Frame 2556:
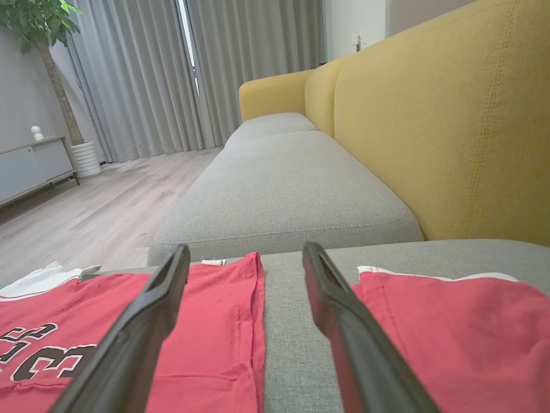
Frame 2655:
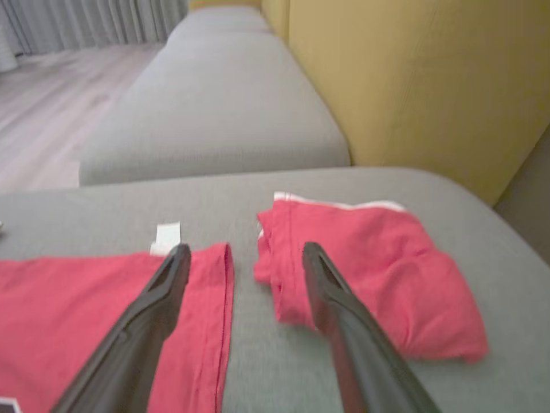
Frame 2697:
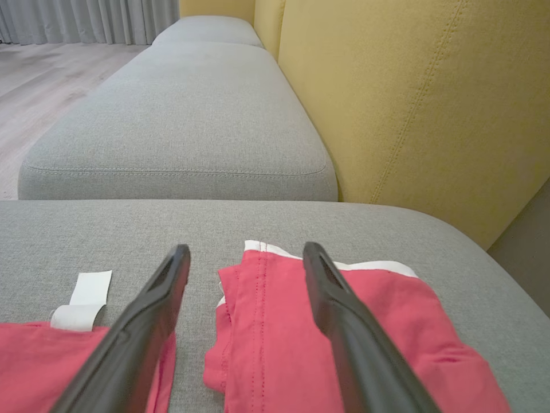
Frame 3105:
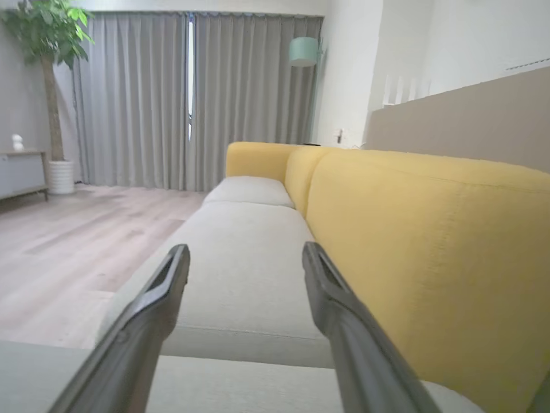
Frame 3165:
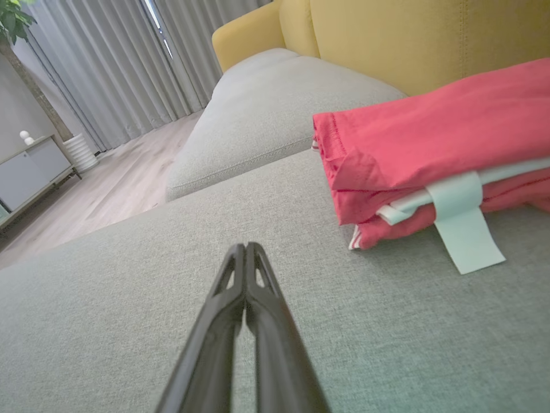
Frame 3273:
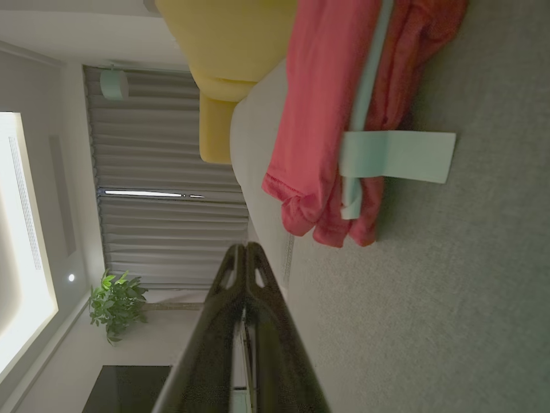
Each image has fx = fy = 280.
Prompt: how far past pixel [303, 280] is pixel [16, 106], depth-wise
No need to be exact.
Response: 200 centimetres

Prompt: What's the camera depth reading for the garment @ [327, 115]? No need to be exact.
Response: 17 centimetres

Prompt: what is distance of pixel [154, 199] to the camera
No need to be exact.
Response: 364 centimetres

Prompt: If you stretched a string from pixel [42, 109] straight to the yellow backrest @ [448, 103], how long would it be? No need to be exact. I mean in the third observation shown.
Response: 184 centimetres

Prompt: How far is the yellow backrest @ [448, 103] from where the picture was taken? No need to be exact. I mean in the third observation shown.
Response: 39 centimetres

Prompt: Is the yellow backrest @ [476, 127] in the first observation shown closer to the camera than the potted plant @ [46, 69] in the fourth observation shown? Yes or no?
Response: yes

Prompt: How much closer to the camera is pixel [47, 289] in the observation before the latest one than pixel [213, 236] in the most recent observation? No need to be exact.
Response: 363 centimetres

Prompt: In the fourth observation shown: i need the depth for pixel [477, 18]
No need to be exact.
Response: 128 centimetres

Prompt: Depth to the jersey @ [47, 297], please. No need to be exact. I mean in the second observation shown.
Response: 22 centimetres

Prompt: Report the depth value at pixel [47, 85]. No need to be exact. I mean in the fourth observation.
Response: 262 centimetres

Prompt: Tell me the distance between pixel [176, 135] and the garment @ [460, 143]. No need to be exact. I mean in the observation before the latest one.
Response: 290 centimetres

